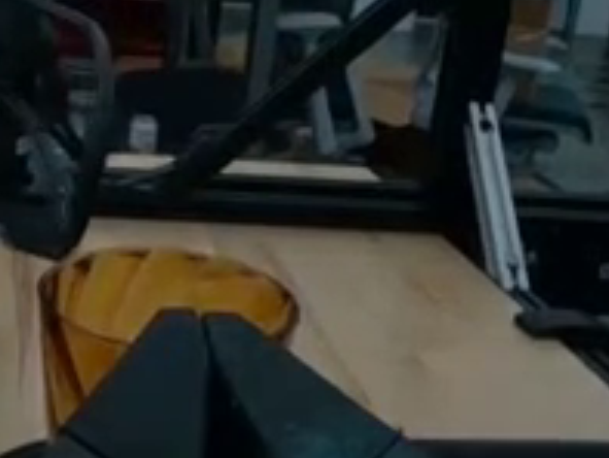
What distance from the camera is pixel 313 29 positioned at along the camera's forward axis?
251.0cm

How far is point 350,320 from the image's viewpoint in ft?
2.127

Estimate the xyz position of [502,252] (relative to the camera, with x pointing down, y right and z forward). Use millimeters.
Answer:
(16, 135, 744)

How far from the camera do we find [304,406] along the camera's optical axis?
0.272 ft

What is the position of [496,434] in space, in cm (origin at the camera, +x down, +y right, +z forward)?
(10.3, 9.3, 53.5)

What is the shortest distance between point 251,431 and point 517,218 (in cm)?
74.8

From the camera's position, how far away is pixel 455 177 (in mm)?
808

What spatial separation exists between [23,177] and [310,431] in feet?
1.314

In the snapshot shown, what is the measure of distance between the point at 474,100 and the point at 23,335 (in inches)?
16.06

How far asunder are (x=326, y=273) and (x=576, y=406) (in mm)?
206

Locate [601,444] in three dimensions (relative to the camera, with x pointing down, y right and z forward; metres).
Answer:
(0.102, 0.137, 0.511)

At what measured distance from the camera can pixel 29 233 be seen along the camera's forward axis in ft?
1.490

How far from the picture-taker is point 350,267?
738mm

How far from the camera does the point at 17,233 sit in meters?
0.454

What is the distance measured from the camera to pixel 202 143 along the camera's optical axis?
811mm

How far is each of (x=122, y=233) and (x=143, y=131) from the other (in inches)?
65.82

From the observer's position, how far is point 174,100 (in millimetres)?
2620
